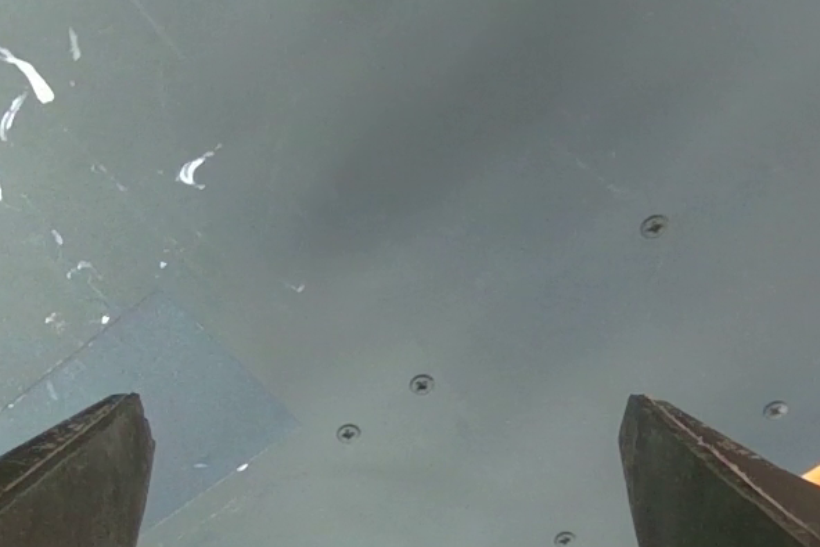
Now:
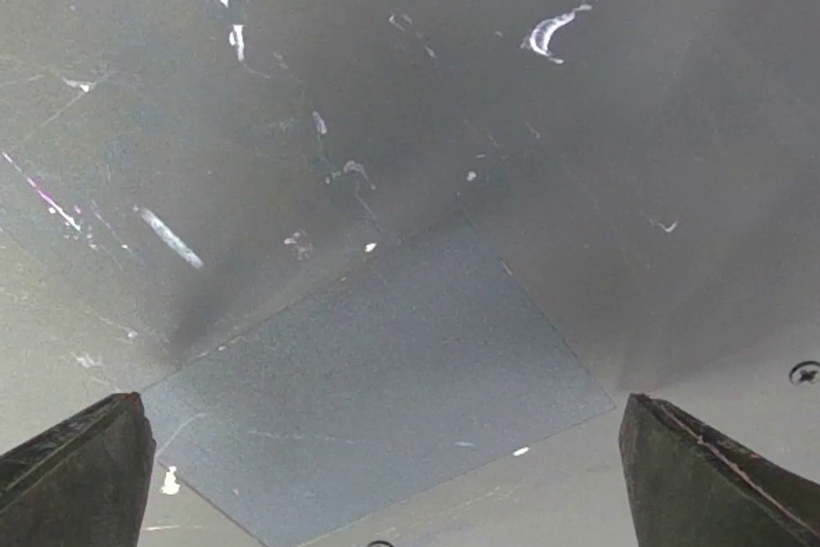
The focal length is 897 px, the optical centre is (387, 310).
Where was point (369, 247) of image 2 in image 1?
[104, 319]
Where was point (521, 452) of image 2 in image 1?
[242, 468]
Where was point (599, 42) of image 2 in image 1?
[223, 173]
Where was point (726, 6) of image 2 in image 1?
[294, 147]
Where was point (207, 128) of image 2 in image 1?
out of view
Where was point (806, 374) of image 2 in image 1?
[421, 385]
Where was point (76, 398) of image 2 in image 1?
out of view
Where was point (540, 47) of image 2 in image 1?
[188, 179]
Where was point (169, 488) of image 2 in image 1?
out of view
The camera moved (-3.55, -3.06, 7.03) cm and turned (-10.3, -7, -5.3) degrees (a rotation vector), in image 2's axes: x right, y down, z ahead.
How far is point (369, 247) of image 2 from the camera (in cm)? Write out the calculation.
Match in image 1: (104, 319)
Lens distortion: small
With the camera's turn undone = (104, 319) rotated by (10.3, 7, 5.3) degrees = (225, 137)
Shift in x = 225 − 369 = -144 px
Pixels from centre = 225 − 387 = -162 px
Depth = (focal length × move right − pixels from centre × move ahead) / shift = (897 × (-3.55) − (-162) × 7.03) / (-144) = (-3184.35 − (-1138.86)) / (-144) = -2045.49 / (-144) = 14.2 cm
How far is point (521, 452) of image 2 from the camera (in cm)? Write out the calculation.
Match in image 1: (242, 468)
Lens distortion: small
With the camera's turn undone = (242, 468) rotated by (10.3, 7, 5.3) degrees = (348, 296)
Shift in x = 348 − 521 = -173 px
Pixels from centre = 348 − 387 = -39 px
Depth = (focal length × move right − pixels from centre × move ahead) / shift = (897 × (-3.55) − (-39) × 7.03) / (-173) = (-3184.35 − (-274.17)) / (-173) = -2910.18 / (-173) = 16.8 cm
